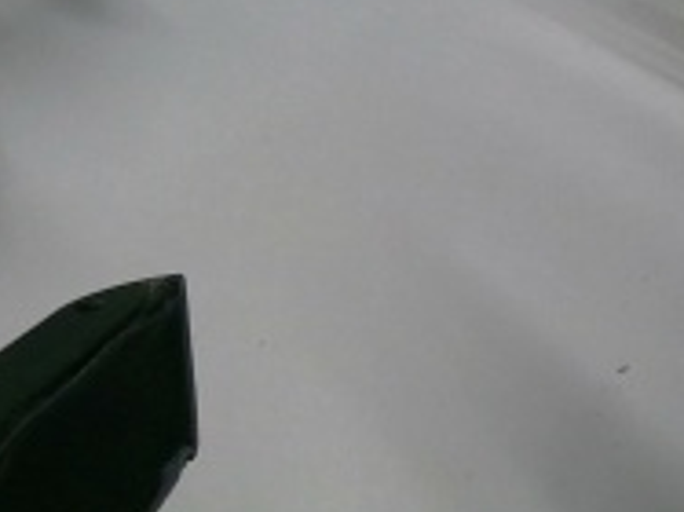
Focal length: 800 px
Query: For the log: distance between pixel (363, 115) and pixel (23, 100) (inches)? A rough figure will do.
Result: About 6 in, straight-line.
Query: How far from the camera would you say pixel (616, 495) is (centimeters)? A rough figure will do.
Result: That's 16 cm.
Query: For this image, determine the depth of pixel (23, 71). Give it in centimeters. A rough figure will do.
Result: It's 34 cm away.
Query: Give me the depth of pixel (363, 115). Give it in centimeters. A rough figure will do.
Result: Maybe 25 cm.
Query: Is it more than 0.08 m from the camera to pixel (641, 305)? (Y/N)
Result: Y
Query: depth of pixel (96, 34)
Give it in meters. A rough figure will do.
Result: 0.33 m from the camera.
